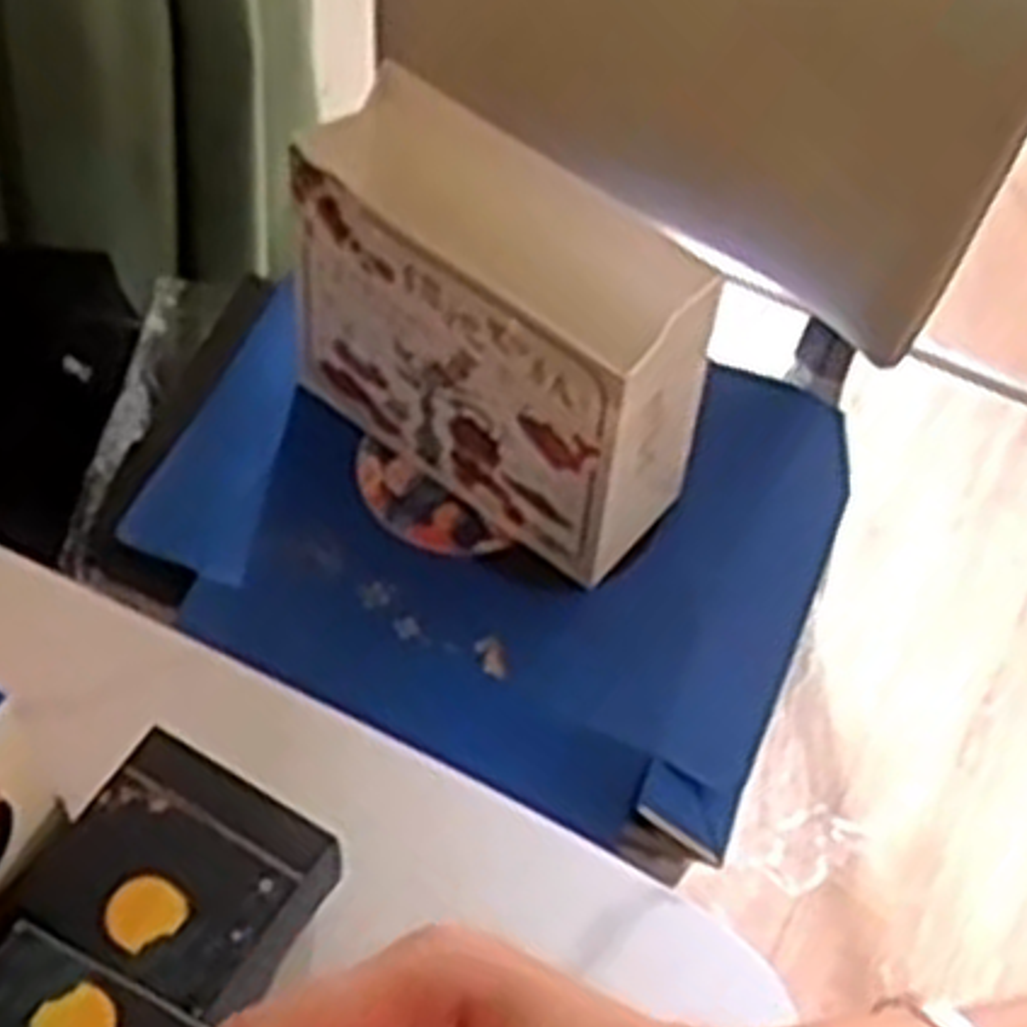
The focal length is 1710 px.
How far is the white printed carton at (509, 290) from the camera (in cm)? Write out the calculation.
Edge pixels: (294, 171), (691, 455)
Actual size ≈ 31.8 cm
Size in the image = sqrt((691 - 294)^2 + (455 - 171)^2) = 488 px
Distance from the camera = focal length * actual size / size in the image = 1710 * 31.8 / 488 = 111.4 cm
